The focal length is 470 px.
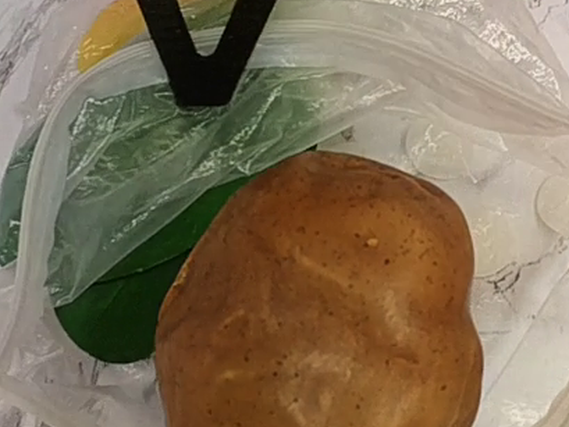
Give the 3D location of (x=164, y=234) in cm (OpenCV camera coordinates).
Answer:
(-3.8, 0.6, 14.5)

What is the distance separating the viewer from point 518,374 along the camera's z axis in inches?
5.59

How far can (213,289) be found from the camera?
0.255ft

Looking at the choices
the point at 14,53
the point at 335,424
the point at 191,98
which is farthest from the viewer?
the point at 14,53

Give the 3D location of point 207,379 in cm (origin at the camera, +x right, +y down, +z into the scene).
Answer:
(-1.2, 2.6, 6.9)

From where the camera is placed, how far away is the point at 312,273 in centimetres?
7.2

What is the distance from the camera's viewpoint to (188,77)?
129 millimetres

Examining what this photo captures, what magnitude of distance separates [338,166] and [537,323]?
11.1cm

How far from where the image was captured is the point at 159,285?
14.7 centimetres

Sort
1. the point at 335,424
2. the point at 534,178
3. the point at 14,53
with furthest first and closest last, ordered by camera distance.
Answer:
the point at 14,53
the point at 534,178
the point at 335,424

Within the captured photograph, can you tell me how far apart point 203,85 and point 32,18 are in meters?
0.29

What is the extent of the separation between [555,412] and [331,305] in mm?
120

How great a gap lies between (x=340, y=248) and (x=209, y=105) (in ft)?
0.26

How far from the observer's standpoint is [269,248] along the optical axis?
0.250ft

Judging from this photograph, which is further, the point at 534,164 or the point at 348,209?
the point at 534,164

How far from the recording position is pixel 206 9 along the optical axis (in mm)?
176

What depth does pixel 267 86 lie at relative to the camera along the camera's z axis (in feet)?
0.45

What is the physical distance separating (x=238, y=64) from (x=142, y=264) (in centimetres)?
6.9

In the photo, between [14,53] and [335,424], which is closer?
[335,424]

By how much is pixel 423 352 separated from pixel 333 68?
9.5 centimetres

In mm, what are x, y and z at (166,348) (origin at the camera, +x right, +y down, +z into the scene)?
(-21, 24, 80)

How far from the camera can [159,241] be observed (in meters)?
0.14

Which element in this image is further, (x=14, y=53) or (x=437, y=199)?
(x=14, y=53)
